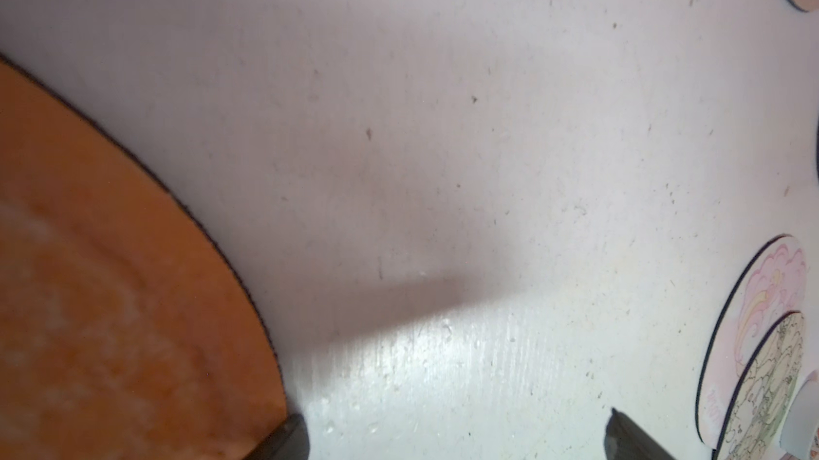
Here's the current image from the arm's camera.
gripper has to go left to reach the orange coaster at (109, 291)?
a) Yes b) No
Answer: a
